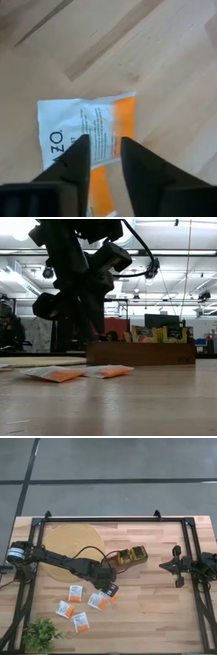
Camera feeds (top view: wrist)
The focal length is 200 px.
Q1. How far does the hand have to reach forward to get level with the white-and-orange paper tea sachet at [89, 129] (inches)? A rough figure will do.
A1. ~2 in

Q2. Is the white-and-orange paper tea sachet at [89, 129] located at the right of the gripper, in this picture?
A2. no

